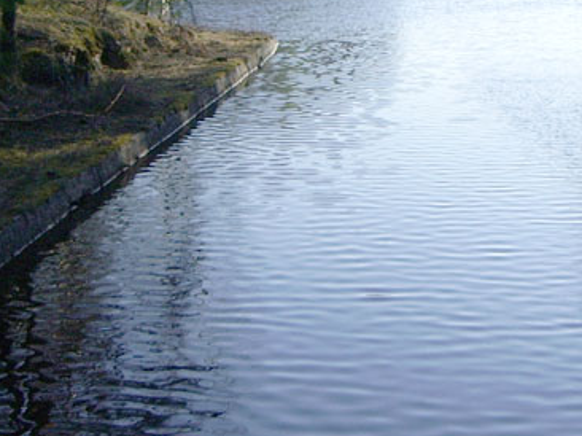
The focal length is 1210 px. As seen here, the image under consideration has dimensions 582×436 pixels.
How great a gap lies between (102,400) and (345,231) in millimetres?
4499

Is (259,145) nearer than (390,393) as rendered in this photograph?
No

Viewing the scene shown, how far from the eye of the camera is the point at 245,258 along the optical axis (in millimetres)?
11224

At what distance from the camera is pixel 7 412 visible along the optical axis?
307 inches

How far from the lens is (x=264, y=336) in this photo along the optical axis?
907 cm

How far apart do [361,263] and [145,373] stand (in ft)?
9.90

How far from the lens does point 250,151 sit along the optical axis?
16.5m

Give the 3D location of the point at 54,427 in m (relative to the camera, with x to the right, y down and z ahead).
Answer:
(-1.40, 1.24, 7.52)

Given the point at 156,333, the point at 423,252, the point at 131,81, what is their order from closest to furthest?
the point at 156,333 → the point at 423,252 → the point at 131,81

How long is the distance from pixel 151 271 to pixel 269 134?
7077mm

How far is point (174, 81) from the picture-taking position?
70.7 ft

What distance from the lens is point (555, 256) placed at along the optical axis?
431 inches

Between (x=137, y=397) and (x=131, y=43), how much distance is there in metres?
16.9

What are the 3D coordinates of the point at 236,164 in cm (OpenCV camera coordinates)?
(-70, -69, 1563)

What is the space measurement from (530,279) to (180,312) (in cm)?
297

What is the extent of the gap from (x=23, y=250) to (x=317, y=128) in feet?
24.1

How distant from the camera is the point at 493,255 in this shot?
1098cm

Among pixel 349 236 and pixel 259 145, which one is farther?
pixel 259 145

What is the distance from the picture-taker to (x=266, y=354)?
8696 mm

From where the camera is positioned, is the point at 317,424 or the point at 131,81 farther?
the point at 131,81

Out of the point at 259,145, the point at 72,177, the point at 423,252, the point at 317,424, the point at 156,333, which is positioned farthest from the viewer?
the point at 259,145

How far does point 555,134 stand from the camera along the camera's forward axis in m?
17.4

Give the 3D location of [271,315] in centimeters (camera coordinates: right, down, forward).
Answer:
(-15, 76, 957)
